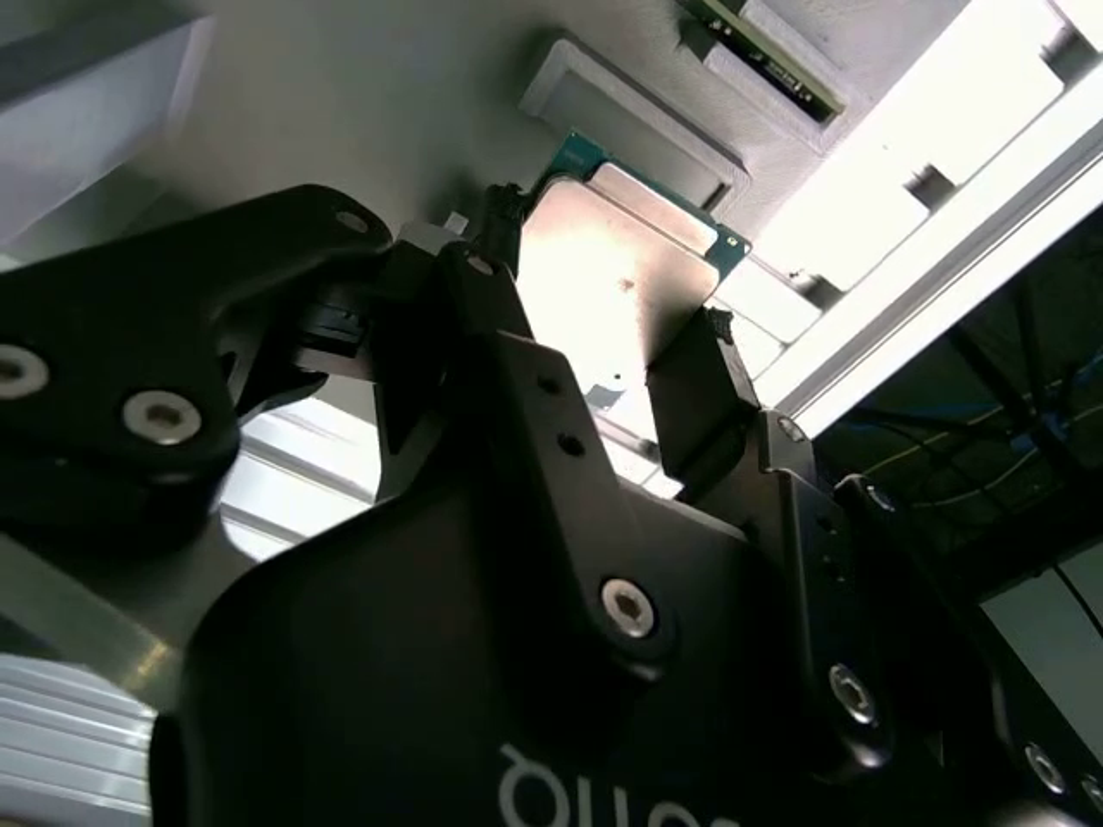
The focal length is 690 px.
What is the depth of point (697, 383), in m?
0.148
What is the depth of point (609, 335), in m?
0.158
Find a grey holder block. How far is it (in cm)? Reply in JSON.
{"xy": [576, 93], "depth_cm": 15.4}
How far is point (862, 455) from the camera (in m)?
1.334
